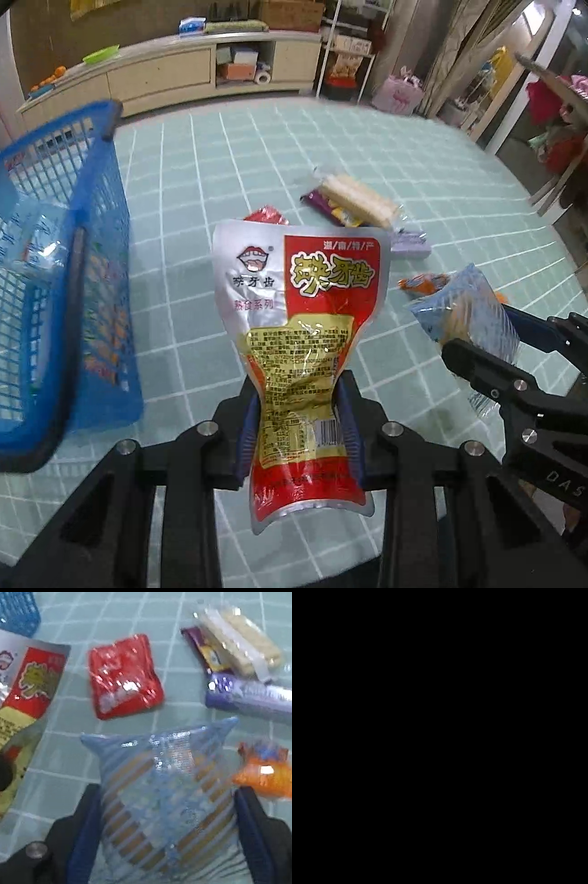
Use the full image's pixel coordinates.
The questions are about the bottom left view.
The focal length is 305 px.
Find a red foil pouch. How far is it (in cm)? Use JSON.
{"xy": [124, 677], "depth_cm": 26.0}
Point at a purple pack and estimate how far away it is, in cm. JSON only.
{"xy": [254, 697], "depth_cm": 22.4}
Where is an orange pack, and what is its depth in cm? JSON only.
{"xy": [272, 776], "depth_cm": 19.1}
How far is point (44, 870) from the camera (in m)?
0.07
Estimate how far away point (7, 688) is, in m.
0.15
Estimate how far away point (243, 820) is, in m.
0.10
